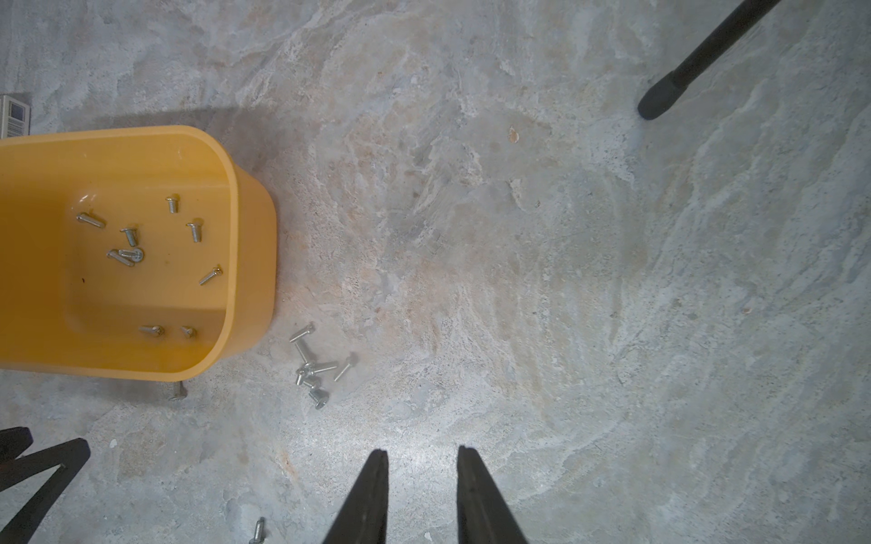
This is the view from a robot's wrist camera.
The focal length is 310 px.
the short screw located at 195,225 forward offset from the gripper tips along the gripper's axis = 20.7 cm
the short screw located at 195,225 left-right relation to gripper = Left
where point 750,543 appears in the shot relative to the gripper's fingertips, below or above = Below
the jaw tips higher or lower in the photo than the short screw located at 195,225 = Lower
